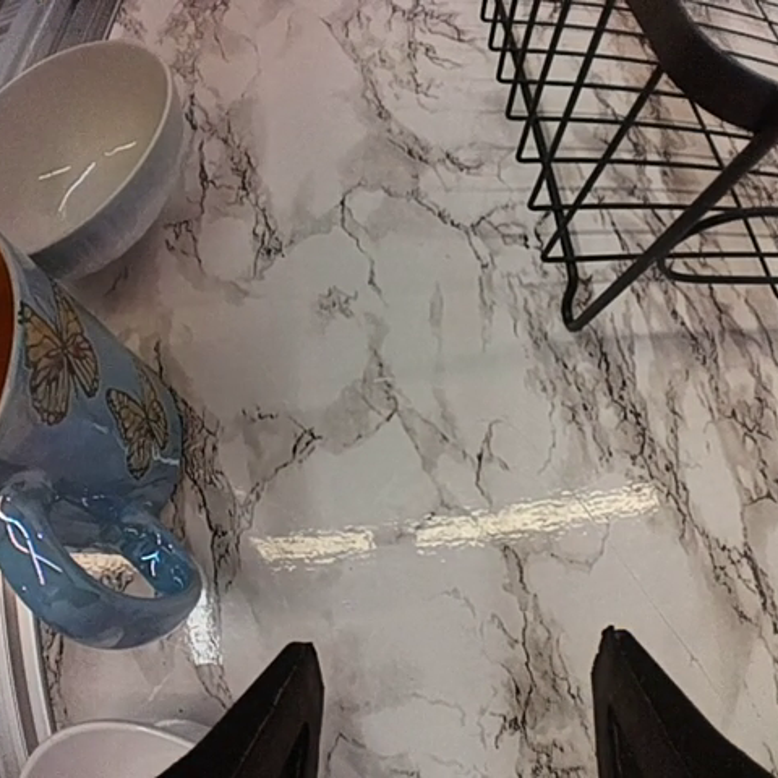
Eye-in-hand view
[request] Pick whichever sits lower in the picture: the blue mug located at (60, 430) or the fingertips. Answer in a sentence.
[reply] In the picture, the fingertips appear lower than the blue mug located at (60, 430).
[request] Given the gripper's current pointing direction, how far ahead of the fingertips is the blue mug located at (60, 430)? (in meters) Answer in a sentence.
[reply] Looking down the gripper's axis, the fingertips are behind the blue mug located at (60, 430) by 0.038 meters.
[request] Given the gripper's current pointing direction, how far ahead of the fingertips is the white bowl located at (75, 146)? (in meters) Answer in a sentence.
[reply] Looking down the gripper's axis, the fingertips are behind the white bowl located at (75, 146) by 0.190 meters.
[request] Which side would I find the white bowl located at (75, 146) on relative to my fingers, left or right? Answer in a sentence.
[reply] Relative to my fingers, the white bowl located at (75, 146) is on my left.
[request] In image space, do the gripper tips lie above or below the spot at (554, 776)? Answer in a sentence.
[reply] The gripper tips appear above the spot at (554, 776) in the image.
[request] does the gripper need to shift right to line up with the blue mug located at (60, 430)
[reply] no
